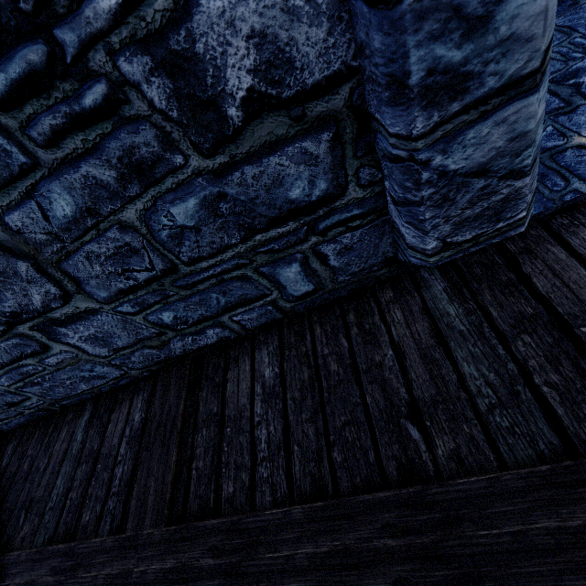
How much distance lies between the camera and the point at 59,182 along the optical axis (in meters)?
1.19

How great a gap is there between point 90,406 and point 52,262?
5.71ft

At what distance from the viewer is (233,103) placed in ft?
3.39

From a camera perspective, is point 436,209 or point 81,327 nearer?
point 436,209

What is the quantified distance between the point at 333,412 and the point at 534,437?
0.82m

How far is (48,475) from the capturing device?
238 centimetres

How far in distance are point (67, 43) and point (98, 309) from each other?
136 centimetres

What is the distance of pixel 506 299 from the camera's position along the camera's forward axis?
1.41m

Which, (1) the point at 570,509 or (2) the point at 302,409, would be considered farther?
(2) the point at 302,409

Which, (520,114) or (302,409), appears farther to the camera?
(302,409)

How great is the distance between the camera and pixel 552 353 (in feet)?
3.97

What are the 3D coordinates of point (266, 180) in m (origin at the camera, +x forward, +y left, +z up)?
(1.26, 0.11, 0.48)

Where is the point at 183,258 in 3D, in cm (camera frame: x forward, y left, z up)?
(155, 58, 18)

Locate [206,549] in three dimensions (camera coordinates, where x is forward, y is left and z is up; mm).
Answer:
(1427, 421, -1251)

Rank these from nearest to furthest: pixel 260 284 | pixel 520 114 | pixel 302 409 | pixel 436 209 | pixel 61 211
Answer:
pixel 520 114 < pixel 436 209 < pixel 61 211 < pixel 302 409 < pixel 260 284

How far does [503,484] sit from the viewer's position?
1.05 metres

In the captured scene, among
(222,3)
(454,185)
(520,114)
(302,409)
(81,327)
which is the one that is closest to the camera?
(222,3)

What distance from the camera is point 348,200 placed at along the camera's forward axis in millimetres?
1375

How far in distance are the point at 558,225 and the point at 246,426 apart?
1.98 meters

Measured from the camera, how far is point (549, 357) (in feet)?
3.96

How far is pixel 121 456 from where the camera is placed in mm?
2100

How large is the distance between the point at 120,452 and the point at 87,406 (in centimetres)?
81

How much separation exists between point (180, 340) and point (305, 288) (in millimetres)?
1014
